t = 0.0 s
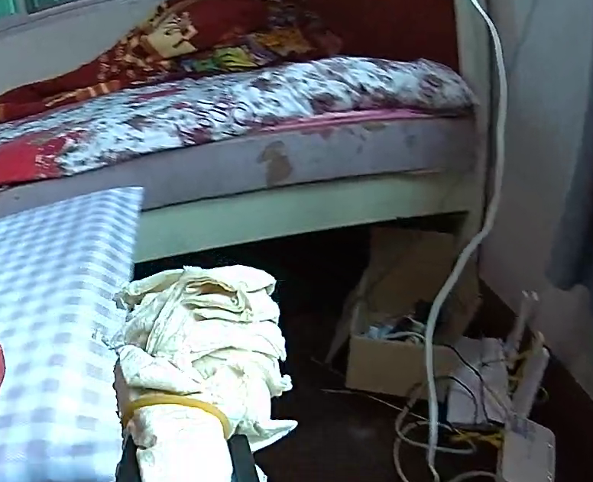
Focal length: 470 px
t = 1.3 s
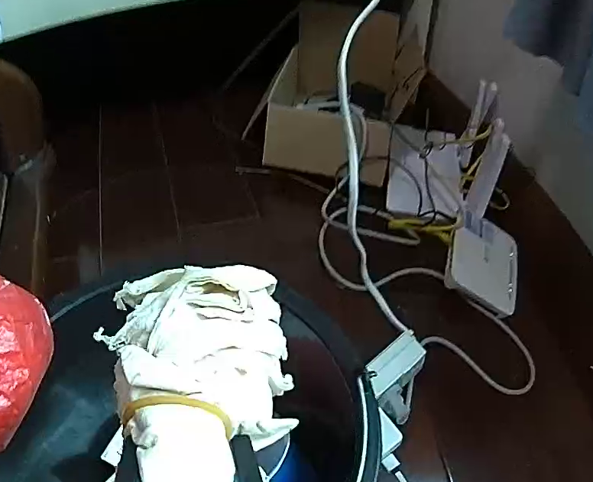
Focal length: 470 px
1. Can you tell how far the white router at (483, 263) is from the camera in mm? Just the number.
615
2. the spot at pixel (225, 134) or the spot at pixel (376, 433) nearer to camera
spot at pixel (376, 433)
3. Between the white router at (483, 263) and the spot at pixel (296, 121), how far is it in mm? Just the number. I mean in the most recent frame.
340
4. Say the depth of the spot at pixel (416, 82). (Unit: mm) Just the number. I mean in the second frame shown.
663
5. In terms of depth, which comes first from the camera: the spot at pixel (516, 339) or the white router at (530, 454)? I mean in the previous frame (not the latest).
white router at (530, 454)
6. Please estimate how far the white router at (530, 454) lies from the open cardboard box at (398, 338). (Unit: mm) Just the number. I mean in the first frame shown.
326
